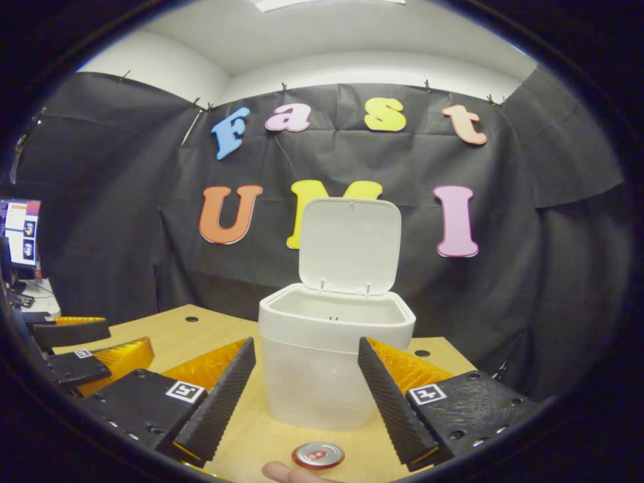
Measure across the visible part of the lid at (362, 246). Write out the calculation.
Real size ≈ 19.3 cm
Opposite edges: (300, 241), (398, 249)
Apparent size = √((398 - 300)² + (249 - 241)²) = 98 px
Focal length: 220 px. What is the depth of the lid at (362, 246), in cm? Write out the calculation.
Depth = focal length · real size / apparent size = 220 · 19.3 / 98 = 43.3 cm
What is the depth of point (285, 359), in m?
0.248
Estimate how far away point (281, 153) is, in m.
0.867
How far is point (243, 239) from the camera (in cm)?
86.0
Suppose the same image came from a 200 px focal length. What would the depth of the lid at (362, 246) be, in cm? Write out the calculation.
Depth = focal length · real size / apparent size = 200 · 19.3 / 98 = 39.4 cm
